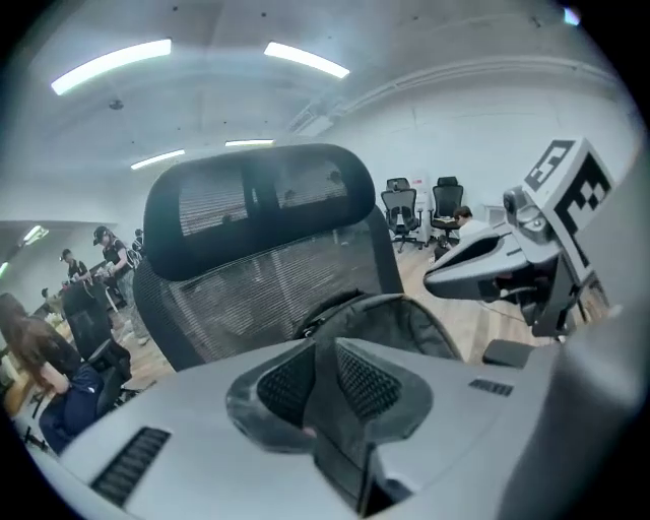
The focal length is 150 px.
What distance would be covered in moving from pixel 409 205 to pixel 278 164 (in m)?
2.299

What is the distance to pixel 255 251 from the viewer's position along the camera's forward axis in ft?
0.705

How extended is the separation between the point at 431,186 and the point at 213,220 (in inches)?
123.93

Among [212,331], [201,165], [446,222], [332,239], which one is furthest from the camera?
[446,222]

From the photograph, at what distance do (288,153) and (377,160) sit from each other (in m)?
3.331

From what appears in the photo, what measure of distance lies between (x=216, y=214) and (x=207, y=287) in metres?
0.104

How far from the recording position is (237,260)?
20.5cm

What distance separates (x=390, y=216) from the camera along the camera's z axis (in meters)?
2.275

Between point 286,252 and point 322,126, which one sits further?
point 322,126

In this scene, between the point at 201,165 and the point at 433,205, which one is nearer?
the point at 201,165

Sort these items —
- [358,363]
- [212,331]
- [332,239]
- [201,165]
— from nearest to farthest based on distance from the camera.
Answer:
[358,363] < [201,165] < [212,331] < [332,239]

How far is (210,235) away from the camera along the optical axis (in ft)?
0.561

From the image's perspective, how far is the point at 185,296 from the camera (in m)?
0.172

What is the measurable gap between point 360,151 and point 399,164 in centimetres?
95.6

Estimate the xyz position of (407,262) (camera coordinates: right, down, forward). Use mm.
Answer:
(1197, 21, 2028)

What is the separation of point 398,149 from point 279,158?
3.237m

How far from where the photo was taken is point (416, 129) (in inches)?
77.26

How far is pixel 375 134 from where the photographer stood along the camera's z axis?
98.94 inches

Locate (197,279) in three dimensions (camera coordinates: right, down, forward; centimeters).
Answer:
(-17.9, 2.7, 18.1)

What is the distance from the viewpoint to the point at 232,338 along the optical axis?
0.203 meters

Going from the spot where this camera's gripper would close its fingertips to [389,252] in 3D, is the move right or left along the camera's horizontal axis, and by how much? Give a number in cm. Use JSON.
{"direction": "right", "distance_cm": 15.9}

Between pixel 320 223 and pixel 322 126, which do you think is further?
pixel 322 126

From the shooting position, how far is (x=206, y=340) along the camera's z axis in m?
0.184

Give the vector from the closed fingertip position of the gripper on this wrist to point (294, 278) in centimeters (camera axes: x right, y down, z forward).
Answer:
(-5.8, -2.3, 14.4)

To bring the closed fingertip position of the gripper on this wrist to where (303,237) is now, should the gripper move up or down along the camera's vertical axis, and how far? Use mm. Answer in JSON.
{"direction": "up", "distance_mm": 93}

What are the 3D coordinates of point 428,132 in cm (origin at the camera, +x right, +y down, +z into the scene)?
(179.3, -221.9, 186.4)

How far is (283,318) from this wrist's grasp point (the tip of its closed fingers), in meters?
0.161
